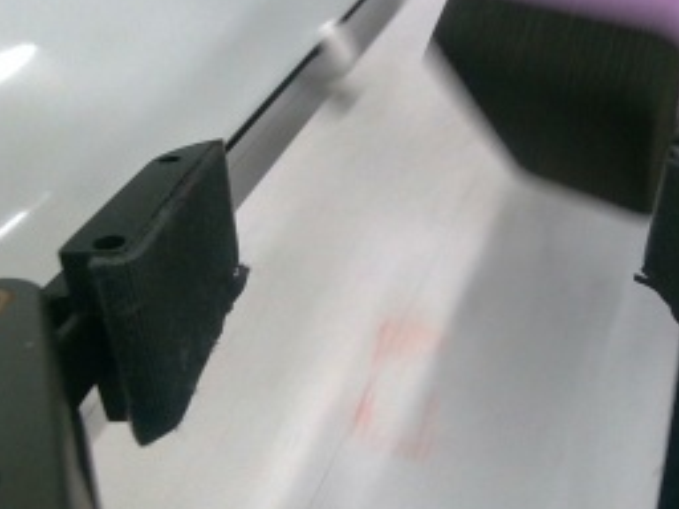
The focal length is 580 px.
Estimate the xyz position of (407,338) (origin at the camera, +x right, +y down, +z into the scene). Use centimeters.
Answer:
(2.6, 3.1, 21.6)

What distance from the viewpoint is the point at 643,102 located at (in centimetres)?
10.7

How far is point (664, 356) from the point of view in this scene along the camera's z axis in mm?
225

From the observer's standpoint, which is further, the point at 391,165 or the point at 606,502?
the point at 391,165

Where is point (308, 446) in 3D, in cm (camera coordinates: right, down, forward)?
(-0.9, 6.2, 19.2)

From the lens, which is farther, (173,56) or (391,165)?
(391,165)

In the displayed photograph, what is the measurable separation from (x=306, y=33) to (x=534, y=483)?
198 mm

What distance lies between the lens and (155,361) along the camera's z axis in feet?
0.264

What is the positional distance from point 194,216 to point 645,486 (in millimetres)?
189

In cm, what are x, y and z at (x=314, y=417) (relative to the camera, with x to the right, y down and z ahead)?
(-0.8, 5.4, 19.7)

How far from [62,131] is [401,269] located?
126 mm

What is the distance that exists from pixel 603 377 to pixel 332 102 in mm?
171

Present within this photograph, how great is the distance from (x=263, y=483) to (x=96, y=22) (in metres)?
0.150

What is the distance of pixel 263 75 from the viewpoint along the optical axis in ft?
0.752

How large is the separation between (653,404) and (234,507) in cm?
15.8

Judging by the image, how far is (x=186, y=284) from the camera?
0.091 meters

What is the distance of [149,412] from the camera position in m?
0.082

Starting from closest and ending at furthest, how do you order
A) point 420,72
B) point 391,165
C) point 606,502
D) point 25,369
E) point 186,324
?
point 25,369
point 186,324
point 606,502
point 391,165
point 420,72

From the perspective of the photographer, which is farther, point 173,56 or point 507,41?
point 173,56

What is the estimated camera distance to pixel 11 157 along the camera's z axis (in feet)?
0.537

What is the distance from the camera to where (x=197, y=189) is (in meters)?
0.096

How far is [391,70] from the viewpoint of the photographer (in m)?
0.293

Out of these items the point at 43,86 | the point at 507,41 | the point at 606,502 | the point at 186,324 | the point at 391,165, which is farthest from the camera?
the point at 391,165
